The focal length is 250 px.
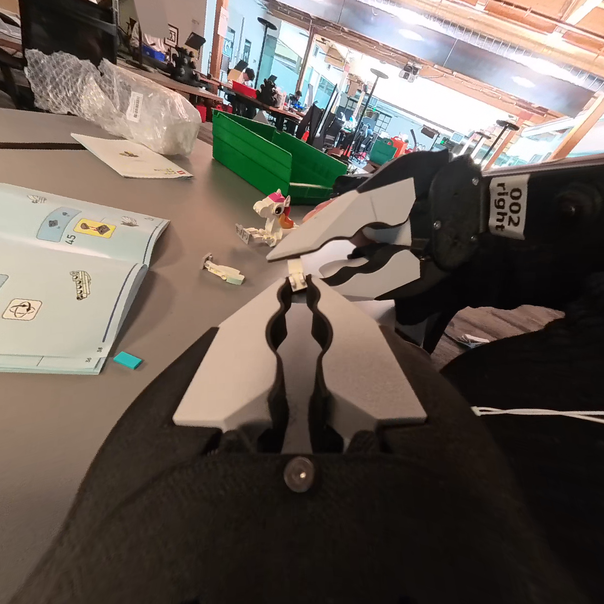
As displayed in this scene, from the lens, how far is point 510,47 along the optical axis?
3.929m

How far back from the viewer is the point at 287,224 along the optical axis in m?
0.380

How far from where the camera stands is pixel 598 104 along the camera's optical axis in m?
3.992

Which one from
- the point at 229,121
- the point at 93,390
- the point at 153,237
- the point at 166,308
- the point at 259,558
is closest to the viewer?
the point at 259,558

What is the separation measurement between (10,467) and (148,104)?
0.595 meters

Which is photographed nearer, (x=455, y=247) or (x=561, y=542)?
(x=561, y=542)

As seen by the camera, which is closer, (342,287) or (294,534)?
(294,534)

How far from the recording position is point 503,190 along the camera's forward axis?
0.541 ft

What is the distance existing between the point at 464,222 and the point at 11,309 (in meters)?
0.318

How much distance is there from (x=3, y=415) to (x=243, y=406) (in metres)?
0.170

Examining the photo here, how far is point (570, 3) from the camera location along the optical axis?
372.0cm

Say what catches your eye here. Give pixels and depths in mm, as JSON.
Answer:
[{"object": "grey table", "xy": [183, 294], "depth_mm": 256}, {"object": "green bin", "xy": [261, 157], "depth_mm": 536}]

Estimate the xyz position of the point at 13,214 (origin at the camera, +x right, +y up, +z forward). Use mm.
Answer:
(-264, 81, 232)

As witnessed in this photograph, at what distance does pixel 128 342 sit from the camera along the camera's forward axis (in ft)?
0.646

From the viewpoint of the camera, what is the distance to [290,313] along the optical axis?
29.1 centimetres

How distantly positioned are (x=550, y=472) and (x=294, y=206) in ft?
1.847

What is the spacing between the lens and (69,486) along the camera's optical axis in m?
0.128

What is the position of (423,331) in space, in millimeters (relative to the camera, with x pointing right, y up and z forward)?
(451, -110, 937)
